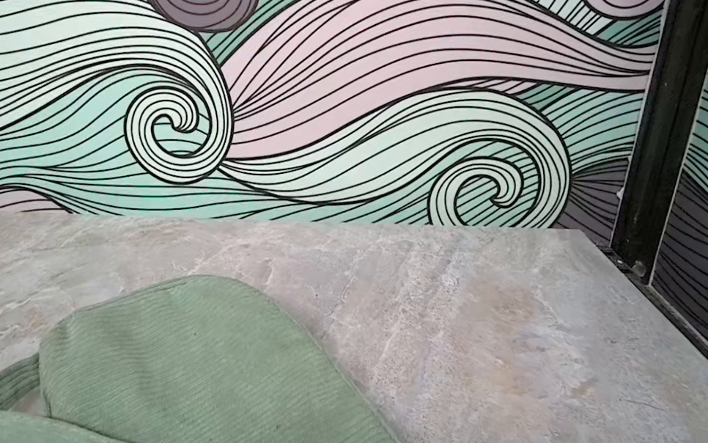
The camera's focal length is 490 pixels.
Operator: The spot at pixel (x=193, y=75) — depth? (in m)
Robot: About 0.474 metres.
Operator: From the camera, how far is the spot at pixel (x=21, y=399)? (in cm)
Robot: About 27.6 centimetres.
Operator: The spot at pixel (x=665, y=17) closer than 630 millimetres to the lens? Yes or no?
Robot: Yes.
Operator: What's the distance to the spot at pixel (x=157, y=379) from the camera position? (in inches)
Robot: About 11.6 inches.
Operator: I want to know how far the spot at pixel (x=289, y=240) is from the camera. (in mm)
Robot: About 423 millimetres.
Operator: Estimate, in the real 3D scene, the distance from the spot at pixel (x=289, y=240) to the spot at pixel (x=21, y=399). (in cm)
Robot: About 21.3 centimetres.
